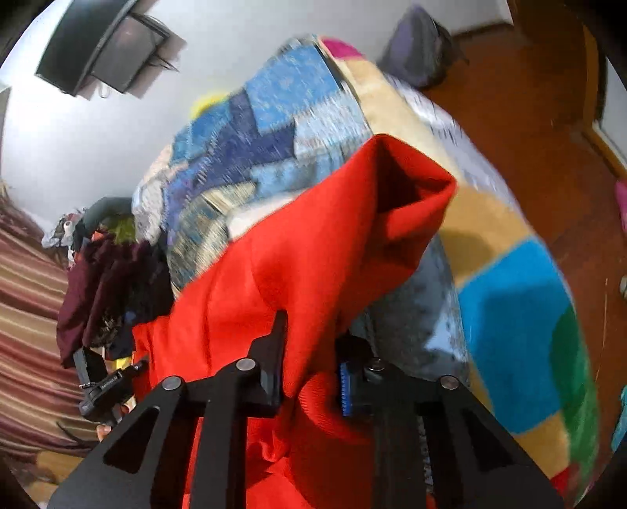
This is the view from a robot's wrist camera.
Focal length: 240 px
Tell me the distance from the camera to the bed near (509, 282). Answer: About 111 mm.
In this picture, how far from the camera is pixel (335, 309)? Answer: About 85 mm.
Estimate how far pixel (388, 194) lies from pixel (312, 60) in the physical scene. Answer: About 515 mm.
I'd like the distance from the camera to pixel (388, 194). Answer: About 107 mm.
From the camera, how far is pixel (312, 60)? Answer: About 410 mm.
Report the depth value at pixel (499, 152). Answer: About 592 mm.
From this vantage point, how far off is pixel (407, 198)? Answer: About 106 mm.
